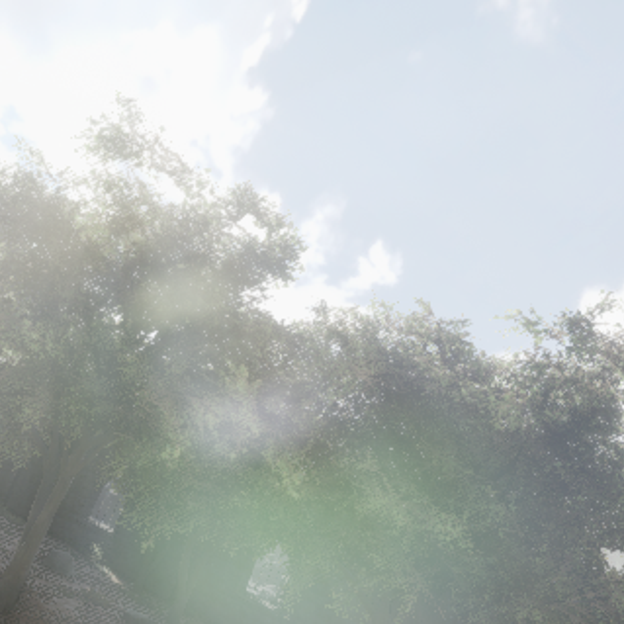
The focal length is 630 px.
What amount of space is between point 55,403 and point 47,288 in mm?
2862

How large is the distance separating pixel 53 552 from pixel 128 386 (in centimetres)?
947

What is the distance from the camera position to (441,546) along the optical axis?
14787mm

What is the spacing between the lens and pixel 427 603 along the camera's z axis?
1559cm

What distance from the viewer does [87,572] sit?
877 inches

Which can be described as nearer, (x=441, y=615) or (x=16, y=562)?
(x=16, y=562)

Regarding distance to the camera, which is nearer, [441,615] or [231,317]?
[231,317]

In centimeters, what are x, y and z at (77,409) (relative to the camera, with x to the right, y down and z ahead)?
(-541, 227, 1356)

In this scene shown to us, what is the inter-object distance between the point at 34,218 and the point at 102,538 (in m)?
18.3

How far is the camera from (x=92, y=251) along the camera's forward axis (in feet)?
53.9

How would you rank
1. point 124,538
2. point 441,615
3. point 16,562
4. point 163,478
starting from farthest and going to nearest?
point 124,538, point 163,478, point 441,615, point 16,562

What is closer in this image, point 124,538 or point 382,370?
point 382,370

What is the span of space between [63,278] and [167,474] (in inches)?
298

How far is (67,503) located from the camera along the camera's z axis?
2820cm

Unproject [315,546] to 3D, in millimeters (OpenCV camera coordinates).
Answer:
(13, 6115, 16013)

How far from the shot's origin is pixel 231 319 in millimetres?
15190

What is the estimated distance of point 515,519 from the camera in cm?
1596

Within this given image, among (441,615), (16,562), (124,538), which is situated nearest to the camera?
(16,562)

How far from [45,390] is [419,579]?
9870 millimetres

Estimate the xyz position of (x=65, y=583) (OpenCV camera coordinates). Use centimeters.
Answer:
(-775, 858, 1817)

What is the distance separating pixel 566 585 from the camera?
1362cm

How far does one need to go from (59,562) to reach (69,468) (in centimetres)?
693

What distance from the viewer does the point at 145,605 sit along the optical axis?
71.8ft
